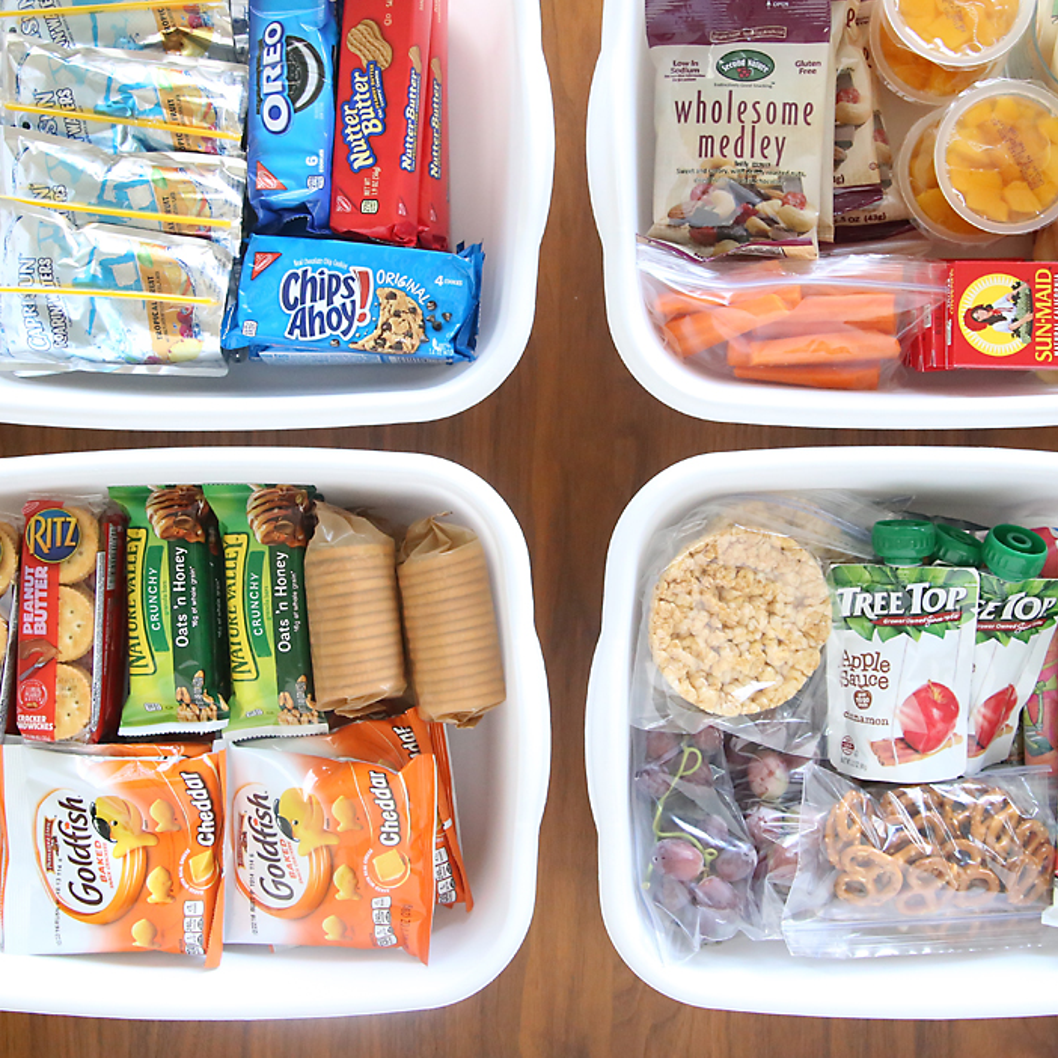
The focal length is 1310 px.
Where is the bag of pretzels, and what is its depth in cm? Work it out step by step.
Pixel: (921, 865)
Opposite edges: (791, 886), (1054, 844)
Size in the image = sqrt((1054 - 791)^2 + (886 - 844)^2) = 266 px
Real size ≈ 15.8 cm
Distance = focal length * real size / size in the image = 1310 * 15.8 / 266 = 77.8 cm
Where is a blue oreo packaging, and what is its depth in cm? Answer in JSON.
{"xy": [291, 88], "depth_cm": 79.7}
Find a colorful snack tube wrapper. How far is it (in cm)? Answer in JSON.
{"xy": [382, 92], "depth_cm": 79.3}
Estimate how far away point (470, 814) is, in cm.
86.1
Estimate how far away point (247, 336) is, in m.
0.782
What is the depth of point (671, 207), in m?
0.794
